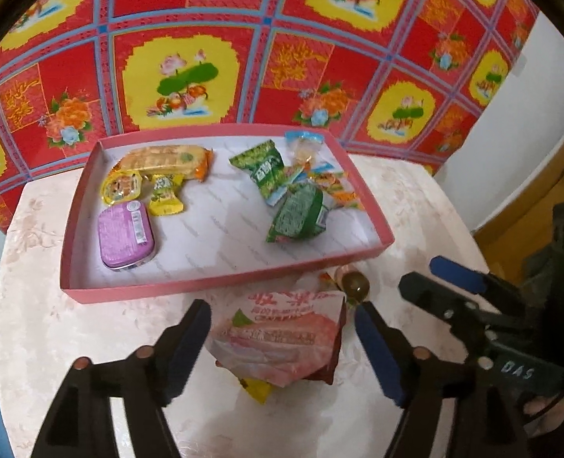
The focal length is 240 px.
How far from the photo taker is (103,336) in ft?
0.418

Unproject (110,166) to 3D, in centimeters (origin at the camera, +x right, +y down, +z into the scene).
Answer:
(-19.0, -7.2, 21.0)

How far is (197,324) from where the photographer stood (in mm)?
93

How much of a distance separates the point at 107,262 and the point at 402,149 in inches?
17.12

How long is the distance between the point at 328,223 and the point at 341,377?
0.145 m

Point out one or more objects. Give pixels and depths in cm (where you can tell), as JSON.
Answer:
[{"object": "yellow wrapper", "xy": [257, 391], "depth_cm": 12.6}, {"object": "red floral cloth", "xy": [182, 71], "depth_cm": 17.7}, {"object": "purple tin", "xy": [127, 235], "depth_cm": 15.8}, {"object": "red tray", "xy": [213, 282], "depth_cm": 15.9}, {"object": "pink-and-white snack packet", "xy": [280, 337]}]

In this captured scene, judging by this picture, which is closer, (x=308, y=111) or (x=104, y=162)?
(x=104, y=162)

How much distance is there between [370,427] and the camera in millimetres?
133

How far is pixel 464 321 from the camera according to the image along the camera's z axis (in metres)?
0.089

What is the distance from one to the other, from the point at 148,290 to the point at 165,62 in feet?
0.648

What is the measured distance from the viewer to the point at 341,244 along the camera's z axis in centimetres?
22.7

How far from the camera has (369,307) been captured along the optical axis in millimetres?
100

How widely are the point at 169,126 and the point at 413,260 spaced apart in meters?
0.311

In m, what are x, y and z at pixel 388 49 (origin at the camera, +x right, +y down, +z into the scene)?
(0.122, -0.209, 0.199)

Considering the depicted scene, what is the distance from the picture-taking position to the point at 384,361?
0.237 feet

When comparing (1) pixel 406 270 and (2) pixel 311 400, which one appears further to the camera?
(1) pixel 406 270

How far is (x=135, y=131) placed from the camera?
20.8 centimetres

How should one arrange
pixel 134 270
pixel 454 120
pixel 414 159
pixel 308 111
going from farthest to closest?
pixel 414 159, pixel 454 120, pixel 308 111, pixel 134 270
